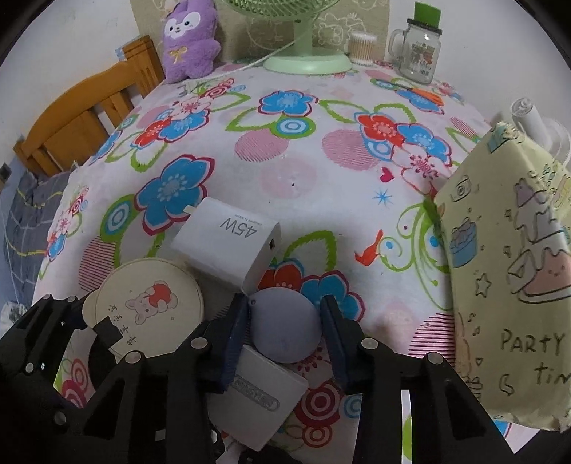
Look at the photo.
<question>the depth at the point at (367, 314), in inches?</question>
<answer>About 4.8 in</answer>
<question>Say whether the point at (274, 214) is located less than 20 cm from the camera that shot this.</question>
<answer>Yes</answer>
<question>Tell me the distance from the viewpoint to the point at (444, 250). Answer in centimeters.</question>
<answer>About 13.9 cm</answer>
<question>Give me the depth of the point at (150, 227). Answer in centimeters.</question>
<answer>About 16.6 cm</answer>
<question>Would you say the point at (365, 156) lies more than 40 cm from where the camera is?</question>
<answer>No</answer>
